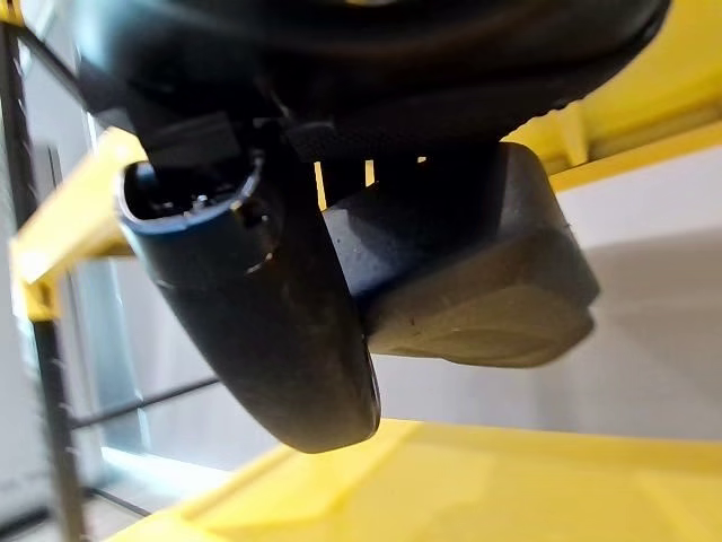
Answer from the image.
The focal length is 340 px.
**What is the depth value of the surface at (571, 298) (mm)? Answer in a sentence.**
The surface at (571, 298) sits 84 millimetres from the camera.

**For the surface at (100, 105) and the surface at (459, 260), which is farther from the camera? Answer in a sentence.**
In terms of distance to the camera, between the surface at (100, 105) and the surface at (459, 260) the larger belongs to the surface at (459, 260).

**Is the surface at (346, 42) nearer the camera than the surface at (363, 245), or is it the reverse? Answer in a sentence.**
The surface at (346, 42) and the surface at (363, 245) differ in depth, and the closer of them is the surface at (346, 42).

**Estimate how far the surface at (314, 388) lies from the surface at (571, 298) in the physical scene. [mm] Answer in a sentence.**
The surface at (314, 388) lies at a distance from the surface at (571, 298) of about 66 millimetres.

